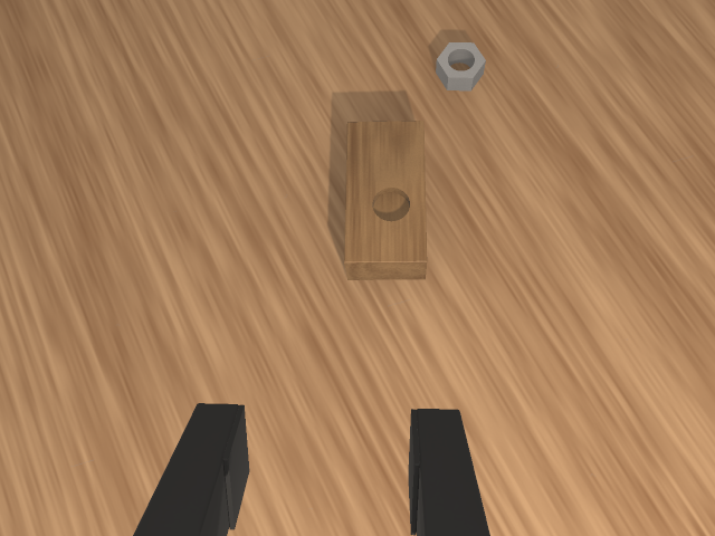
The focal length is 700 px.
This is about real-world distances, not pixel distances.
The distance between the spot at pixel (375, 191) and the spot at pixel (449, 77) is 9.5 cm.
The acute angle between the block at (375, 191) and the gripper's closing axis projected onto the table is 89 deg.
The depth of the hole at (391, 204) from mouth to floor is 0.7 cm.
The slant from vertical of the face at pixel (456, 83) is 1 deg.
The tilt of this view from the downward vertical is 21 deg.
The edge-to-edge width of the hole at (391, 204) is 2.0 cm.
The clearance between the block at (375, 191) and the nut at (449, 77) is 4.1 cm.
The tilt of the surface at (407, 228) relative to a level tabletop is 0 deg.
